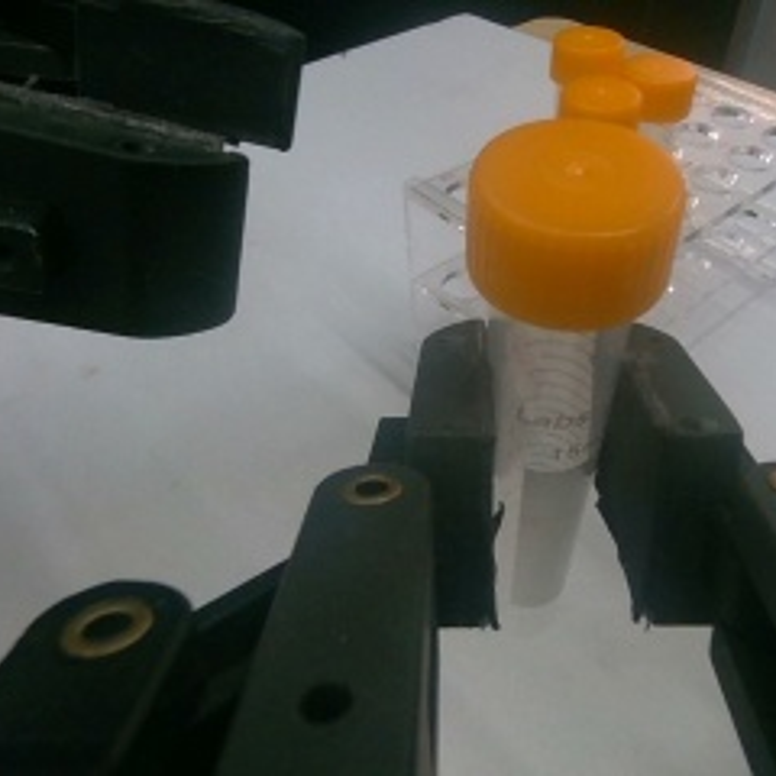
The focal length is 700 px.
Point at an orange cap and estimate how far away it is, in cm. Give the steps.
Location: (577, 185)
Edge pixels: (467, 224), (680, 224)
Size in pixels = 680 - 467 = 213 px
True size ~ 1.8 cm
Distance from the camera = focal length * true size / size in pixels = 700 * 1.8 / 213 = 5.9 cm
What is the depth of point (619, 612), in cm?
20.7
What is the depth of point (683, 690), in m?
0.19
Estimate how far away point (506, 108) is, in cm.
43.7
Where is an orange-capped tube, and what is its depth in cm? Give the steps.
Location: (586, 46)
Edge pixels: (554, 54), (625, 54)
Size in pixels = 625 - 554 = 71 px
True size ~ 2.0 cm
Distance from the camera = focal length * true size / size in pixels = 700 * 2.0 / 71 = 19.7 cm
